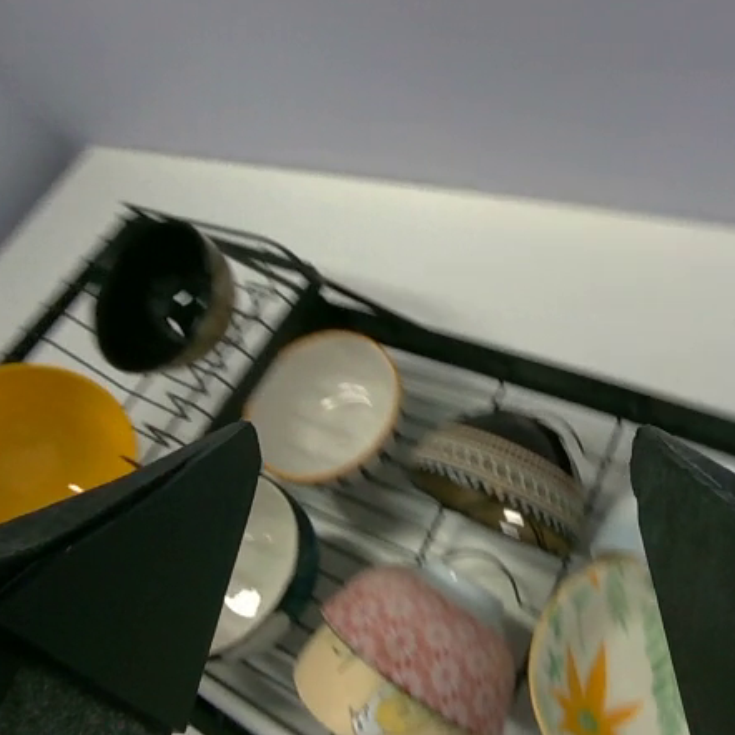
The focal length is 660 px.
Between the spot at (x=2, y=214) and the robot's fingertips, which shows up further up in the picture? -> The spot at (x=2, y=214)
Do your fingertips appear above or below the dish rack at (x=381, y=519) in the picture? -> Above
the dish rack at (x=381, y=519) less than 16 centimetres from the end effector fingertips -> No
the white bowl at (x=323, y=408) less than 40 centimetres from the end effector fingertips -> Yes
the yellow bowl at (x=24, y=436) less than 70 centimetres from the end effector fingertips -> Yes
